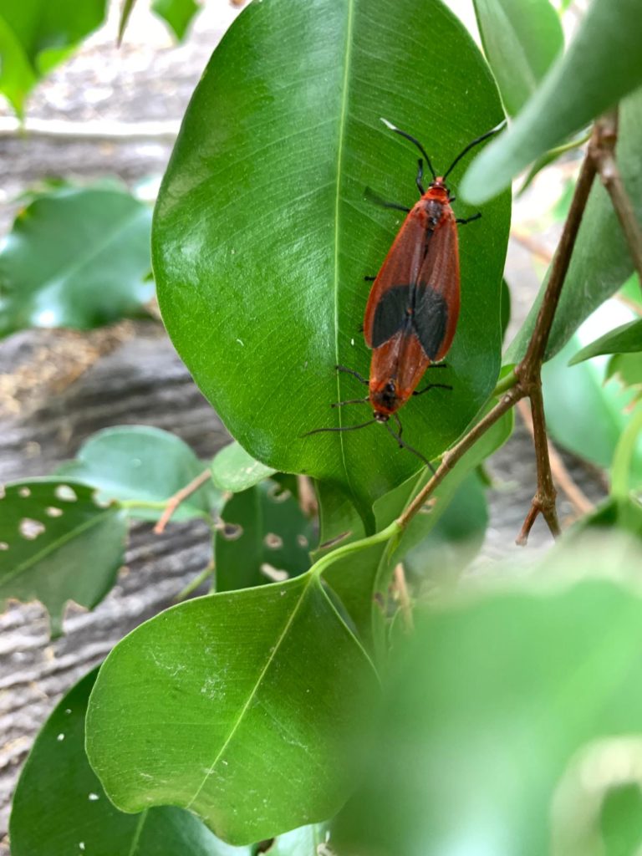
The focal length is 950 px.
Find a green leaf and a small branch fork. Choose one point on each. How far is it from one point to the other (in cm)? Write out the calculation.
Green leaf: at (233, 710), depth ≈ 9.4 cm
Small branch fork: at (534, 363), depth ≈ 8.8 cm
Gap across the image ≈ 4.4 cm
Depth gap = 9.4 − 8.8 = 0.6 cm
Total distance = √(gap across the image² + depth gap²) = √(4.4² + 0.6²) = 4.4 cm
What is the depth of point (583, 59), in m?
0.065
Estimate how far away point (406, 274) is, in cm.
9.9
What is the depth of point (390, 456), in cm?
9.6
